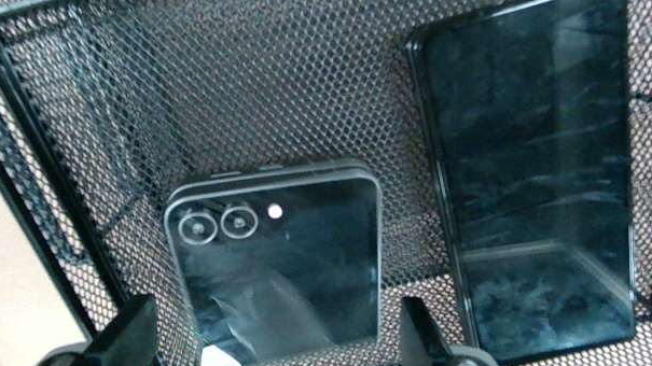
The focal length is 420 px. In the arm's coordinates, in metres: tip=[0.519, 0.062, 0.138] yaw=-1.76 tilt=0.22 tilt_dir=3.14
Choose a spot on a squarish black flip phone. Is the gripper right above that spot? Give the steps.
Squarish black flip phone: pixel (275, 267)
Going straight down, the gripper lands at: (282, 301)
Gap right in the image ≈ -0.002 m
Gap up in the image ≈ 0.017 m
Image right, in the arm's axes = (cos(yaw), sin(yaw)) = (cos(-1.76), sin(-1.76)) = (-0.188, -0.982)
Image up, in the arm's axes = (-sin(yaw), cos(yaw)) = (0.982, -0.188)
Move = gap right · image right + gap up · image up = -0.002 · (-0.188, -0.982) + 0.017 · (0.982, -0.188) = (0.017, -0.001) m
New position = tip + move = (0.519, 0.062) + (0.017, -0.001) = (0.536, 0.061) m
Length of the move = √(0.017² + (-0.001)²) = 0.017 m
Lined up (within 0.02 m)? 0.017 < 0.02, so yes
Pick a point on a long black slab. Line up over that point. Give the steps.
Long black slab: pixel (533, 165)
Going straight down, the gripper lands at: (282, 301)
Gap right in the image ≈ 0.094 m
Gap up in the image ≈ 0.057 m
Image right, in the arm's axes = (cos(yaw), sin(yaw)) = (cos(-1.76), sin(-1.76)) = (-0.188, -0.982)
Image up, in the arm's axes = (-sin(yaw), cos(yaw)) = (0.982, -0.188)
Move = gap right · image right + gap up · image up = 0.094 · (-0.188, -0.982) + 0.057 · (0.982, -0.188) = (0.038, -0.103) m
New position = tip + move = (0.519, 0.062) + (0.038, -0.103) = (0.557, -0.041) m
Length of the move = √(0.038² + (-0.103)²) = 0.110 m
Lined up already (within 0.02 m)? 0.110 ≥ 0.02, so no
